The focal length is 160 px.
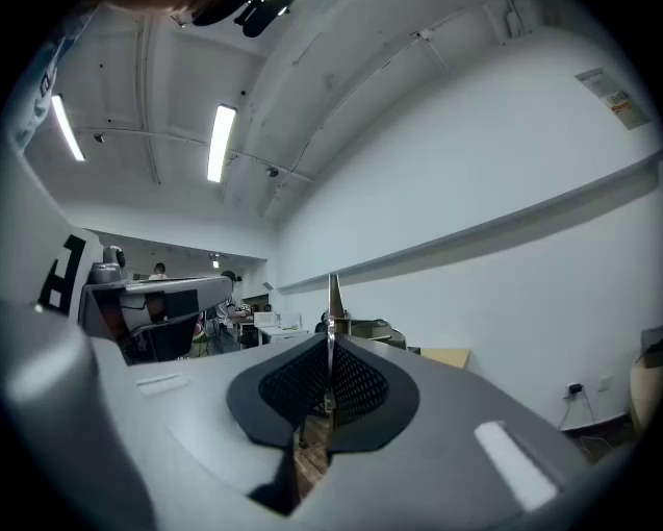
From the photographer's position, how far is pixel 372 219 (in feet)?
4.609

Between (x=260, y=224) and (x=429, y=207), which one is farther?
(x=260, y=224)

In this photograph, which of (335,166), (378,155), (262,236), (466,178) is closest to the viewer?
(466,178)

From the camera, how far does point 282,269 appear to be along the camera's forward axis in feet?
10.182

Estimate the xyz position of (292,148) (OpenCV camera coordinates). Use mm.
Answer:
(-591, -1786, 2026)

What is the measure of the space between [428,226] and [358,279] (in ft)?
2.974

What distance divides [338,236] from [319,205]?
781 millimetres

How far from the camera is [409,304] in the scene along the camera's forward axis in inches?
46.99

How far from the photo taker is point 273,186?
2725 millimetres

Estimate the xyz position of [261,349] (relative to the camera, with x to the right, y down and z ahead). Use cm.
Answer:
(-3.9, 4.7, 7.8)

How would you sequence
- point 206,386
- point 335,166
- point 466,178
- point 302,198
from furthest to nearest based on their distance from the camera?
point 302,198
point 335,166
point 466,178
point 206,386

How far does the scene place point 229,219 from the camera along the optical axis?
3.077 metres

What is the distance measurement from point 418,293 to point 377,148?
4.977 feet

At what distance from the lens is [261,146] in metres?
1.908

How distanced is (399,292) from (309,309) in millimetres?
1503

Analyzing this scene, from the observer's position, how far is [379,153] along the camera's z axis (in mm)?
1392

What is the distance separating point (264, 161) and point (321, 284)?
2.013 metres

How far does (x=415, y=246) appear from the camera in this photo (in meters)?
1.058

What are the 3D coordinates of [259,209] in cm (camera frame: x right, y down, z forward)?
(-172.5, -133.1, 345.6)

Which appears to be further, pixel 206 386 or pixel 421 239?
pixel 421 239

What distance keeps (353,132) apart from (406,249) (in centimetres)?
171.0

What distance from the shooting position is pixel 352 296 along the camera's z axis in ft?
5.664

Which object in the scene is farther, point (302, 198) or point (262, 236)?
point (262, 236)
